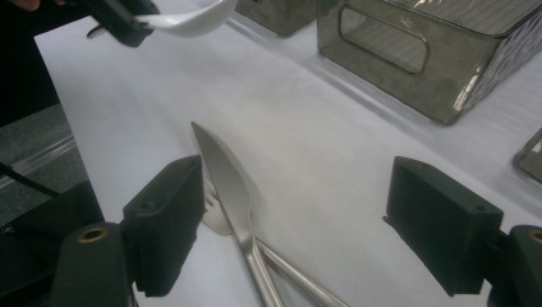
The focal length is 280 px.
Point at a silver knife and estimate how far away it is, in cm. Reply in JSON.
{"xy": [235, 202], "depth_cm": 18.9}
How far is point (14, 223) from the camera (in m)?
0.302
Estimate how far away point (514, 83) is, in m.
0.234
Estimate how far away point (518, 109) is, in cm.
21.7
